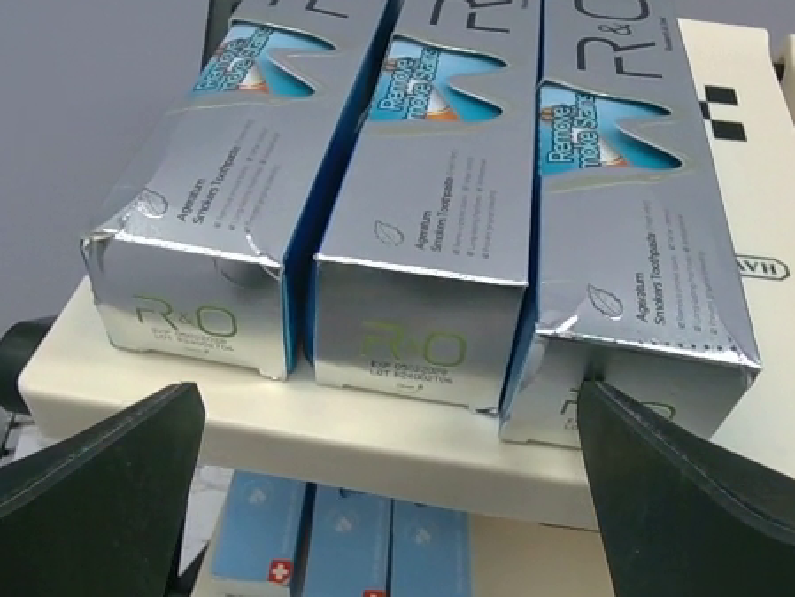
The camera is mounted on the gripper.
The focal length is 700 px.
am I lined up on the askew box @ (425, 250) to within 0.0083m No.
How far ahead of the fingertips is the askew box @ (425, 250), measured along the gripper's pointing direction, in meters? 0.028m.
